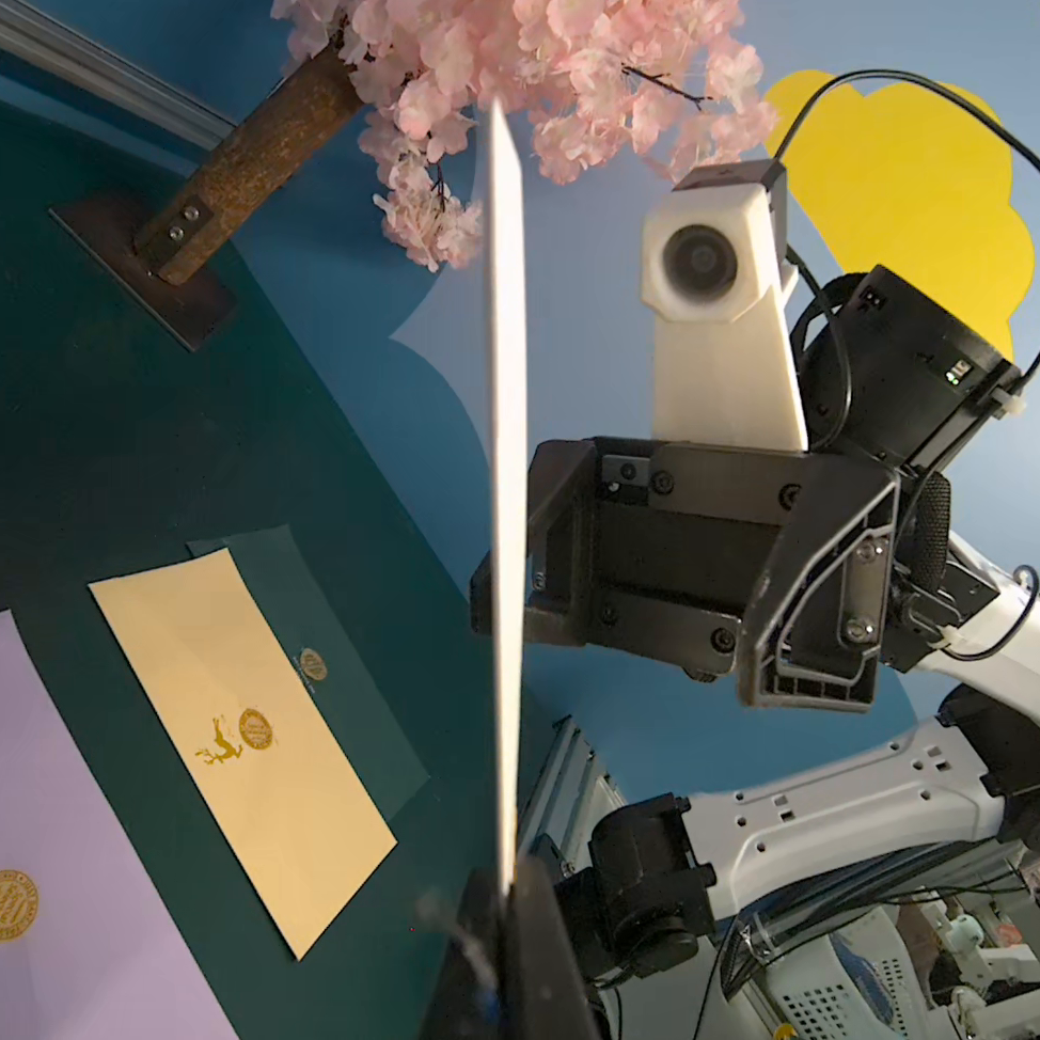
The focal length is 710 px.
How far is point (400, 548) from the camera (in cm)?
71.0
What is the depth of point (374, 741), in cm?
51.2
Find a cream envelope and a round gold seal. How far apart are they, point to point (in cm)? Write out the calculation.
Cream envelope: pixel (300, 823), depth ≈ 41.8 cm
Round gold seal: pixel (9, 899), depth ≈ 27.9 cm
Offset in the image plane ≈ 8.3 cm
Depth offset = 41.8 - 27.9 = 13.9 cm
Distance = √(offset in the image plane² + depth offset²) = √(8.3² + 13.9²) = 16.2 cm
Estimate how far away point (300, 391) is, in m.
0.717
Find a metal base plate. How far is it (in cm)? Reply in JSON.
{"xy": [108, 214], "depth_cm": 60.3}
